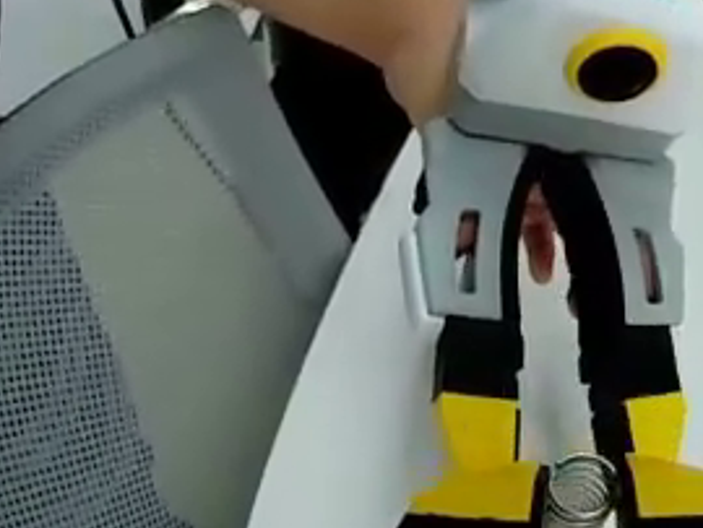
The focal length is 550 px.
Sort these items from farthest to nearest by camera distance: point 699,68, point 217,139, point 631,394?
point 217,139, point 631,394, point 699,68

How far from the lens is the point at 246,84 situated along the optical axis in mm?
296

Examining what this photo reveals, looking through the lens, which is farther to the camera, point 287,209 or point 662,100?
point 287,209

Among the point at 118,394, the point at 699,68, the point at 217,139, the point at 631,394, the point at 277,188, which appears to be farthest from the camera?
the point at 277,188

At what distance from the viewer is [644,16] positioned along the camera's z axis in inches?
4.36

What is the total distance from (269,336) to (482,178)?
0.190 meters

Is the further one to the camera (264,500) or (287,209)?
(287,209)

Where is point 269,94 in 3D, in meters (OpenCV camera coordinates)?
(-0.052, -0.094, 0.310)

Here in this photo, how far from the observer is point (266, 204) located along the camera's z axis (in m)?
0.320

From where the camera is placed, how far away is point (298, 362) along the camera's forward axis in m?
0.327

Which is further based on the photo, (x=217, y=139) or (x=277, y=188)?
(x=277, y=188)

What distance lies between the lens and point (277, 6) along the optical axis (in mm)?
242

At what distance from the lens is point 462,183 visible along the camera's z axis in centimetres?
16.2

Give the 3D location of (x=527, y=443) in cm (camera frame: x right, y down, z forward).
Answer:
(8.0, 8.9, 24.9)

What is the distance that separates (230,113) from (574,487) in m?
0.253

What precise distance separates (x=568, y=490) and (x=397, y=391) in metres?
0.173

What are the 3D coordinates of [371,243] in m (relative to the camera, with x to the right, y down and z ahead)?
(0.013, -0.014, 0.364)

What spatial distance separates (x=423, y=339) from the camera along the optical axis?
0.992 ft

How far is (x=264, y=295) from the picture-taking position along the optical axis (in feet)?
1.040

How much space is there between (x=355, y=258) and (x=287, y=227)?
50 millimetres

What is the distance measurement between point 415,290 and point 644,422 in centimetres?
7.7

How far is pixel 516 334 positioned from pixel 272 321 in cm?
19.5

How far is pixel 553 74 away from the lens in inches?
5.21
